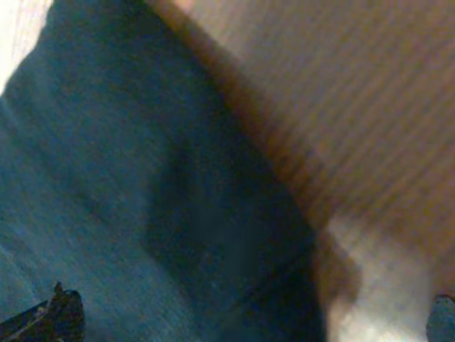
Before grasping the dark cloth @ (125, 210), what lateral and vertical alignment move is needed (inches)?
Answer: 1.8 inches left, 0.6 inches up
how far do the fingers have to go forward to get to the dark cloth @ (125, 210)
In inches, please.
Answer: about 1.3 inches
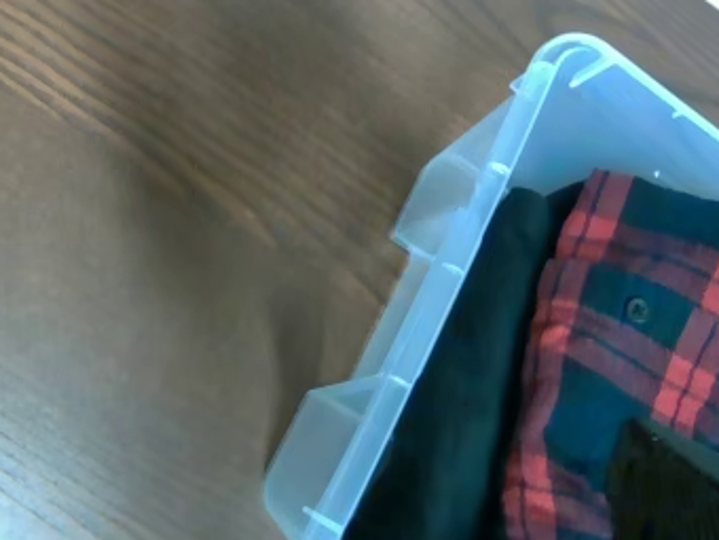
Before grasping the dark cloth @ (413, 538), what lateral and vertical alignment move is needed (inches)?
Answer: 2.7 inches right, 7.9 inches down
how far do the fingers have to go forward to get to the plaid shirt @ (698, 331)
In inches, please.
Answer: about 7.7 inches
